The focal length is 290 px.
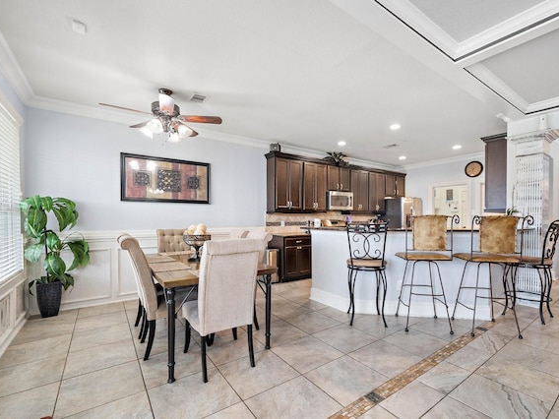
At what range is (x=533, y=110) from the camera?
3602 millimetres

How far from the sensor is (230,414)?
5.59 ft

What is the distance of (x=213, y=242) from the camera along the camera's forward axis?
1961 millimetres

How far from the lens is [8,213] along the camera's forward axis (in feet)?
9.79

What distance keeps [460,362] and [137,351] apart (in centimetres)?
269

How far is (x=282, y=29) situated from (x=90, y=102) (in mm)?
2885

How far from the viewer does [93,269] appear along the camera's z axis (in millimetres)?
3916

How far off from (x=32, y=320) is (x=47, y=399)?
77.0 inches

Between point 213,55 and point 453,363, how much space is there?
327 cm

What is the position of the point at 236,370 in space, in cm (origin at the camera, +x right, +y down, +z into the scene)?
(-32, 123, 219)

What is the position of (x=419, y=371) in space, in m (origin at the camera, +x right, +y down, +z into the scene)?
(1.05, 1.21, 2.08)

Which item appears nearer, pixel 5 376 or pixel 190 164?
pixel 5 376

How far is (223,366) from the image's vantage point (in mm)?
2255

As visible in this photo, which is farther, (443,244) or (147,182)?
(147,182)

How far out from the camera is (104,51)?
2.56 metres

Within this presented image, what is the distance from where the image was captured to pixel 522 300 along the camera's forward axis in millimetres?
3682

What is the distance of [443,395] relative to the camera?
5.87 feet

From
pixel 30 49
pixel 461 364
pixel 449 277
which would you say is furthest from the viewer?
pixel 449 277

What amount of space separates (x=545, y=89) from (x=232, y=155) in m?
4.39

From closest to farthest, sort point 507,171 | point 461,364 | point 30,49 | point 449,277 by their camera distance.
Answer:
point 461,364 < point 30,49 < point 449,277 < point 507,171

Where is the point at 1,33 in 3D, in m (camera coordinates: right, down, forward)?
(-2.19, -1.39, 2.36)

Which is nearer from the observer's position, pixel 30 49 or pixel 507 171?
pixel 30 49

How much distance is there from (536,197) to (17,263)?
6.32 metres
